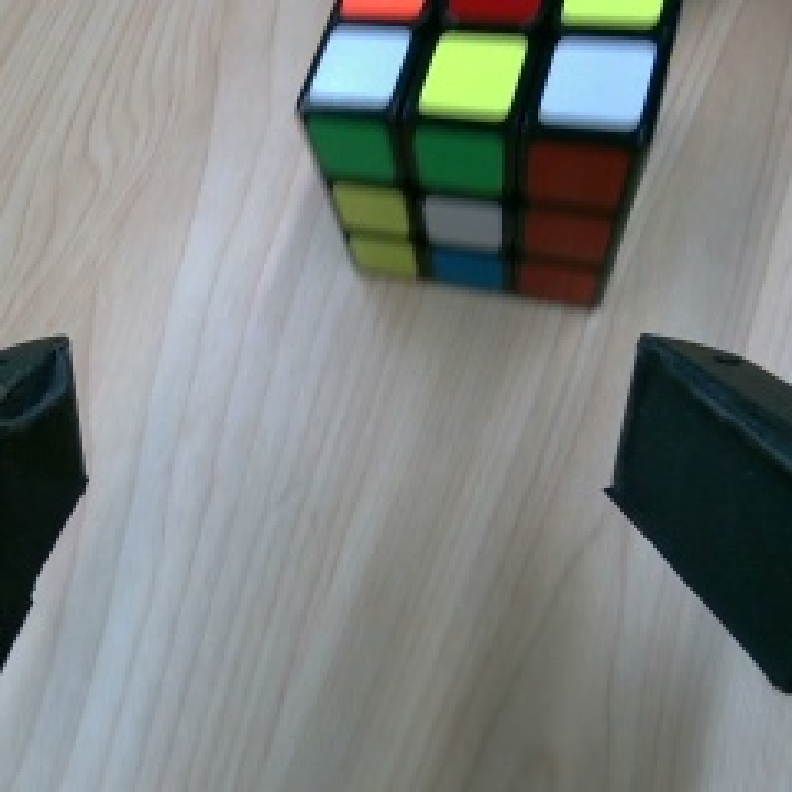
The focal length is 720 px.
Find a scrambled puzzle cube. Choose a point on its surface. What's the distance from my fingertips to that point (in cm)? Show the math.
Where the fingertips would meet: pixel (364, 409), depth ≈ 11.2 cm
Scrambled puzzle cube: pixel (476, 107), depth ≈ 11.4 cm
Forward = object depth − fingertip depth = 11.4 − 11.2 = 0.2 cm
Right of the fingertips ≈ 1.8 cm
Down from the fingertips ≈ -4.8 cm
Total distance = √(forward² + right² + down²) = √(0.2² + 1.8² + (-4.8)²) = 5.1 cm
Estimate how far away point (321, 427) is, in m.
0.159
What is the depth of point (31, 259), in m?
0.197
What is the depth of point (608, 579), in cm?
13.4
